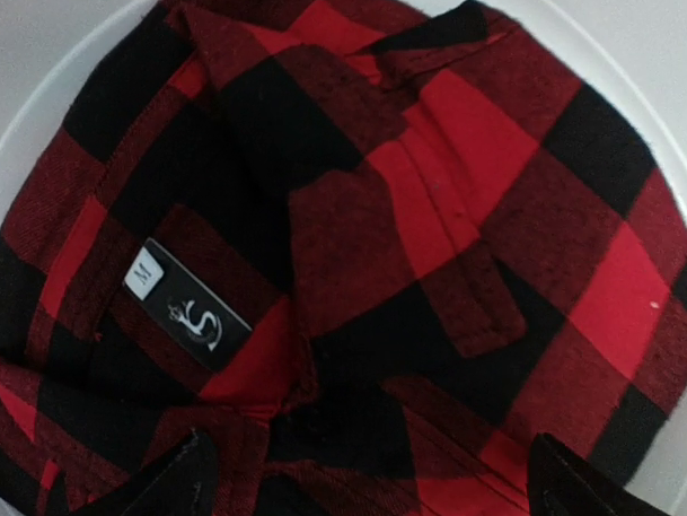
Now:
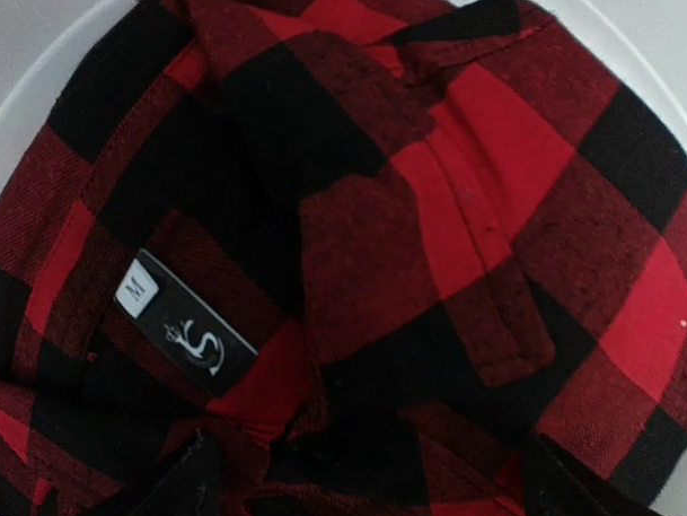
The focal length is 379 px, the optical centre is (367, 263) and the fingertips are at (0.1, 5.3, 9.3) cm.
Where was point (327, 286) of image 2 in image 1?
[313, 267]
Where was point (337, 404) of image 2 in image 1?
[326, 374]
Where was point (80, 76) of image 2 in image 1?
[92, 85]
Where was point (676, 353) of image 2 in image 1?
[647, 334]
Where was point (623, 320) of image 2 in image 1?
[590, 298]
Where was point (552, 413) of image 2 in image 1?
[529, 389]
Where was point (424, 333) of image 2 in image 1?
[404, 310]
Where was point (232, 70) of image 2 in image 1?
[229, 82]
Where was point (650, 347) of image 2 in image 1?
[620, 326]
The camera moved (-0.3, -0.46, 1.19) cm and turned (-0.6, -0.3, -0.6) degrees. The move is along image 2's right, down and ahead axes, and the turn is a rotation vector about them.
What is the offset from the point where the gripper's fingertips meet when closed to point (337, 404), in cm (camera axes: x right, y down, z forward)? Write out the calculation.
Same point in image 1: (326, 374)
Lens distortion: small
Corrected for the turn = (326, 374) rotated by (0.6, 0.3, 0.6) degrees = (327, 369)
Shift in y = 369 − 404 = -35 px
Pixels from centre = 369 − 263 = 106 px
Depth = (focal length × move down − pixels from centre × move ahead) ÷ shift = (379 × (-0.46) − 106 × 1.19) ÷ (-35) = (-174.34 − 126.14) ÷ (-35) = -300.48 ÷ (-35) = 8.6 cm
Right of the camera = (x − centre x) × depth ÷ focal length = (337 − 367) × 8.6 ÷ 379 = -0.7 cm
Down from the camera = (y − centre y) × depth ÷ focal length = (404 − 263) × 8.6 ÷ 379 = 3.2 cm
From the fingertips = (right, down, depth) − fingertips = (-0.7, 3.2, 8.6) − (0.1, 5.3, 9.3) = (-0.8, -2.1, -0.7) cm
Would closing now pinch that exact spot? no
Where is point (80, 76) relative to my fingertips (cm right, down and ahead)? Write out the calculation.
Same point in image 1: (92, 85)
Lens distortion: too large to triangulate
Depth by eye ≈ 7.5 cm
Right of the camera ≈ -7.9 cm
Down from the camera ≈ -5.2 cm
From the fingertips = (right, down, depth) − fingertips = (-7.9, -5.2, 7.5) − (0.1, 5.3, 9.3) = (-8.0, -10.5, -1.8) cm
Would closing now pinch that exact spot? no
